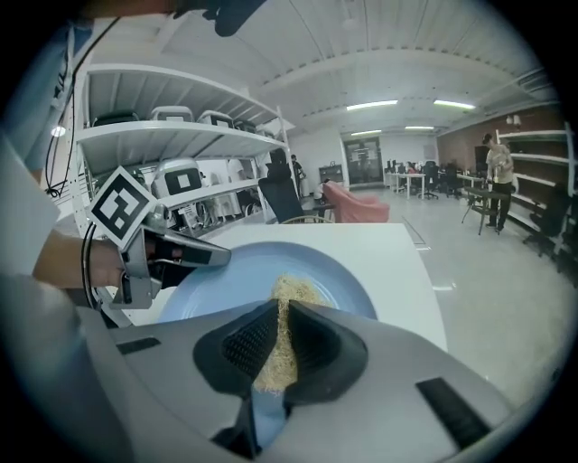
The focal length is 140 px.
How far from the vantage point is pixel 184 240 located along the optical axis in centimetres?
15.1

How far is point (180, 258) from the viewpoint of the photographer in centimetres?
14.7

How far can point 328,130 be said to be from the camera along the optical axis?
13.186 feet

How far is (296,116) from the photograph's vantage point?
3.197 metres

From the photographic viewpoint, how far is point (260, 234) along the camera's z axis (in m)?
0.561

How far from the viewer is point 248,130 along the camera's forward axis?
3.799 feet

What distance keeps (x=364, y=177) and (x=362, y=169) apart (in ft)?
1.112

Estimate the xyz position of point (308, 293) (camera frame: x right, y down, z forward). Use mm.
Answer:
(22, 53, 117)

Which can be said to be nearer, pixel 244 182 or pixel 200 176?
pixel 200 176

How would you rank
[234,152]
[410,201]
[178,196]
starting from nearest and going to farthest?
[178,196] → [234,152] → [410,201]

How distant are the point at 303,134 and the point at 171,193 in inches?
203.10

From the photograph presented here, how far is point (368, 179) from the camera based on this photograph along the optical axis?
15.942 feet

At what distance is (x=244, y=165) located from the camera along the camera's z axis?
7.961 ft

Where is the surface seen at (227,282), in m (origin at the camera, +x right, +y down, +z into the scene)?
(-0.094, 0.079, 0.210)

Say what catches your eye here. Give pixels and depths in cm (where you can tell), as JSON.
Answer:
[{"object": "sponge", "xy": [282, 335]}, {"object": "plate", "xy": [226, 279], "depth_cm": 21.0}]

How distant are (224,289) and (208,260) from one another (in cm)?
6.2

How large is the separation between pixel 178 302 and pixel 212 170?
444.1cm

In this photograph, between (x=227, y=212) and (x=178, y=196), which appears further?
(x=227, y=212)
